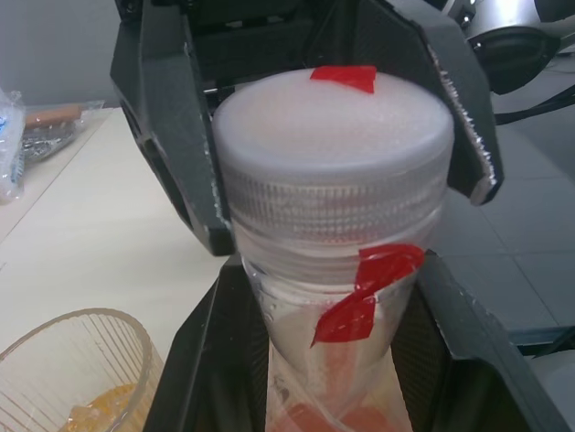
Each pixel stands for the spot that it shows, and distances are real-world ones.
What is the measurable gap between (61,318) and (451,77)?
0.177 metres

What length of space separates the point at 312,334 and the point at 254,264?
15 millimetres

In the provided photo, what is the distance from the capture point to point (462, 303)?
0.199 feet

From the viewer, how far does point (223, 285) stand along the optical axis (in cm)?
6.6

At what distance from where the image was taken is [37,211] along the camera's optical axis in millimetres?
397

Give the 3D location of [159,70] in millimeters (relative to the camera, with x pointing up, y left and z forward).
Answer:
(26, 23, 64)

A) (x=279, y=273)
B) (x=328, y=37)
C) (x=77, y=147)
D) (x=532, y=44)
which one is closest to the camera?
(x=279, y=273)

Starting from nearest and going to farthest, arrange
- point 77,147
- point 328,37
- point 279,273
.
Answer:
1. point 279,273
2. point 328,37
3. point 77,147

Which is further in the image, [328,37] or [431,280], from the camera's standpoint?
[328,37]

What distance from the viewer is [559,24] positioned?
213mm

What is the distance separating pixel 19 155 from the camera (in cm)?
43.4

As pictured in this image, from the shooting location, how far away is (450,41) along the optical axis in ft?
0.211

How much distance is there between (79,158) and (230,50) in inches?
18.52

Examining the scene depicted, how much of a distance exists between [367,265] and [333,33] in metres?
0.071

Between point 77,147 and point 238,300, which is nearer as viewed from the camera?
point 238,300

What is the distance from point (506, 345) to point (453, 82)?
0.044 metres

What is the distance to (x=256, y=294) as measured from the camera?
0.210 feet

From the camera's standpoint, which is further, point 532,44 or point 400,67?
point 532,44

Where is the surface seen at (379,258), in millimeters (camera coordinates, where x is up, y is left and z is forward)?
(-6, -14, 53)

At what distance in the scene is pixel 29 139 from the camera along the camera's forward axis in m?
0.482

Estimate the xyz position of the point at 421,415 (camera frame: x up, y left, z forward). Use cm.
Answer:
(-3.5, -2.4, 6.3)

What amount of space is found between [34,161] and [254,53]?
1.644 ft

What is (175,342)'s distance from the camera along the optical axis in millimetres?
61
